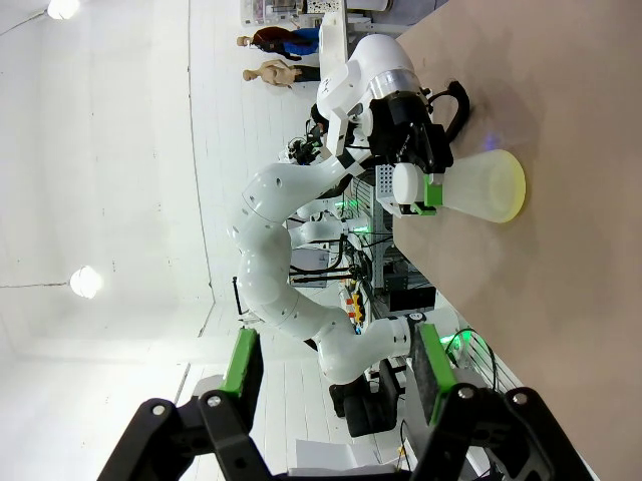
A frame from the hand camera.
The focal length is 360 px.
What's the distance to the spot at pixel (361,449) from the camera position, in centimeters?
around 141.2 cm
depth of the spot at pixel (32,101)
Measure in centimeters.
around 365.1 cm
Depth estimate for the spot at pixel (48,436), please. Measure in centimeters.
around 259.7 cm
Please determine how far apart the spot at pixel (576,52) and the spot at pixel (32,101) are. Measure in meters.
around 5.825 m
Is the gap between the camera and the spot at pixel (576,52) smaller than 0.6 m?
yes
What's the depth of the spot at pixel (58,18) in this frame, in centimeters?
around 324.9 cm
